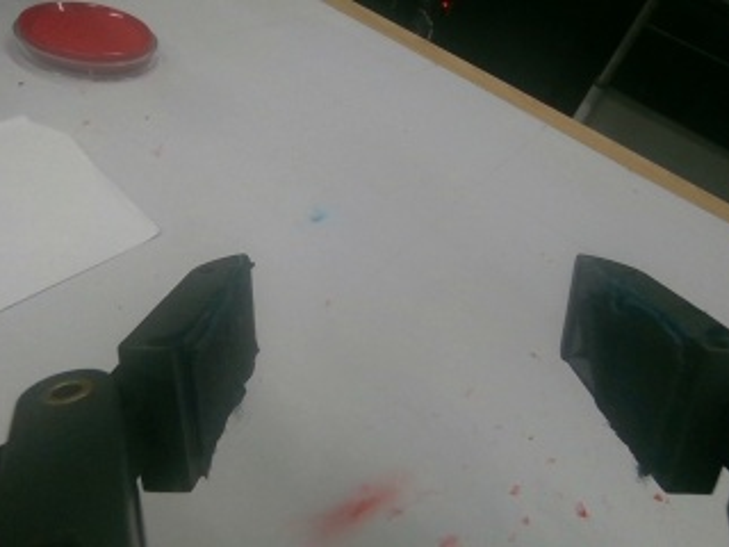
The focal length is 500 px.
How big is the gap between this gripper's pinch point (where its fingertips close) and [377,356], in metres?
0.10

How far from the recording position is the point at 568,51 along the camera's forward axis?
61.62 inches

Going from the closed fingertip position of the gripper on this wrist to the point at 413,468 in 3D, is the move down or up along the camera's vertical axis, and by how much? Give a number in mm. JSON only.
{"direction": "down", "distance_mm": 65}

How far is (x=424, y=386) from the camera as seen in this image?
207 millimetres

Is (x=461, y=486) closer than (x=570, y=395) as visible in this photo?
Yes

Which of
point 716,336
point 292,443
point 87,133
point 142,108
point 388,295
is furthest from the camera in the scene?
point 142,108

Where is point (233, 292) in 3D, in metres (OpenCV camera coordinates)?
(-0.023, 0.003, 0.086)

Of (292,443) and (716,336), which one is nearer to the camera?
(716,336)

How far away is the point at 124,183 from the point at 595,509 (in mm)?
254

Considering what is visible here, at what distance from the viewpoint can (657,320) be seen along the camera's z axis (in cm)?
7.1

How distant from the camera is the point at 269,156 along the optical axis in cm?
29.3

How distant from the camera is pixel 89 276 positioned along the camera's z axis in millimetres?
202

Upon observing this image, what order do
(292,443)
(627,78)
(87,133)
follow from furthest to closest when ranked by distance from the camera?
(627,78)
(87,133)
(292,443)

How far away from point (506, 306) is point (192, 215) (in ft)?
0.54

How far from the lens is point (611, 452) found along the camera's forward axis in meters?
0.21

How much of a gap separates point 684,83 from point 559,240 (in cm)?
144.2

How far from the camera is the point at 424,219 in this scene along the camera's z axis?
0.947 ft

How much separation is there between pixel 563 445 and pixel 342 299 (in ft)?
0.37

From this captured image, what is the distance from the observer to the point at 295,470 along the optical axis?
16.9 centimetres

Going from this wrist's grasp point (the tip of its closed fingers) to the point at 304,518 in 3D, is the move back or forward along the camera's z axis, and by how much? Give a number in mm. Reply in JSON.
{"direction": "forward", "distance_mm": 46}

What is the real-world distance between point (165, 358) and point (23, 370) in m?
0.14

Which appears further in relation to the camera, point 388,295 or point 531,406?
point 388,295

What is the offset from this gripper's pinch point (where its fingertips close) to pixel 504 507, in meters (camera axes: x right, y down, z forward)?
(0.041, 0.078, 0.066)

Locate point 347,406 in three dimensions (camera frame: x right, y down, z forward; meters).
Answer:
(-0.007, 0.051, 0.191)

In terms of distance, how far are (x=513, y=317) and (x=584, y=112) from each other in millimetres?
1575

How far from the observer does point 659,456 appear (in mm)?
71

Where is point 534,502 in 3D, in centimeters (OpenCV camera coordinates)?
(6.3, 8.5, 18.2)
